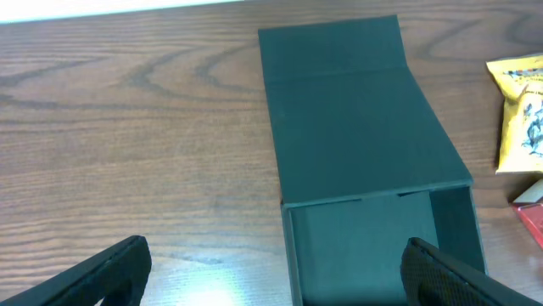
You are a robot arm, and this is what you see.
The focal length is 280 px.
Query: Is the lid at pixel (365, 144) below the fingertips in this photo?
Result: No.
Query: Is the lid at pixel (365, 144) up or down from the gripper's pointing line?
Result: It's down in the gripper's frame.
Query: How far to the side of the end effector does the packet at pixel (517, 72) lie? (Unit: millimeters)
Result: Around 322 mm to the right.
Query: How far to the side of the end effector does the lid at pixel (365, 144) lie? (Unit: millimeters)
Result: Around 102 mm to the right.
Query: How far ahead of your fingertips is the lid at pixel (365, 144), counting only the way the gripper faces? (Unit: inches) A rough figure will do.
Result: Around 8 in forward.
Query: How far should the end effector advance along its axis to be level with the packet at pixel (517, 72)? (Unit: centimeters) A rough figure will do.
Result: Roughly 30 cm.
